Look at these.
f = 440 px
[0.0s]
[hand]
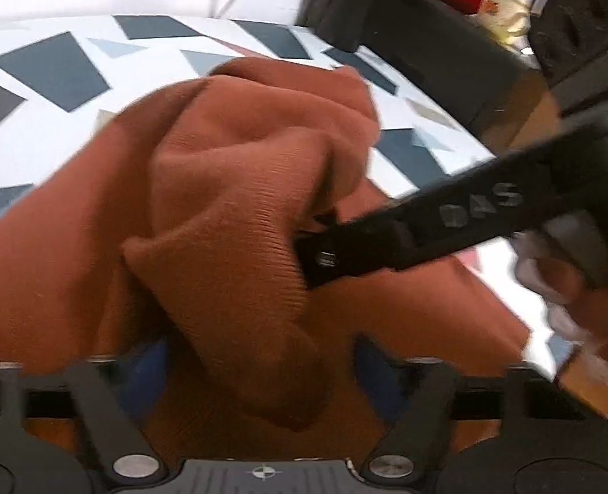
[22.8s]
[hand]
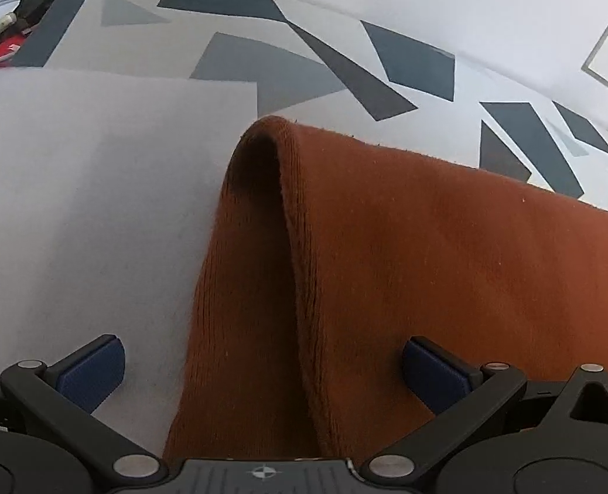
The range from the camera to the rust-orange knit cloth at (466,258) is 16.9 cm.
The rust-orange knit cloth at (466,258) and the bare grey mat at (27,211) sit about 18.3 cm from each other.
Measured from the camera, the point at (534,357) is 16.1 cm away.
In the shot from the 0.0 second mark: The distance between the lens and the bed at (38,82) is 29.2 cm.
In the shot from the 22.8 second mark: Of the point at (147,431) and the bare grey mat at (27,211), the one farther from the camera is the bare grey mat at (27,211).
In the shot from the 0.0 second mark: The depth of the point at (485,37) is 55.8 cm.
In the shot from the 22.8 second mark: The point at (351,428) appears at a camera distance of 12.2 cm.
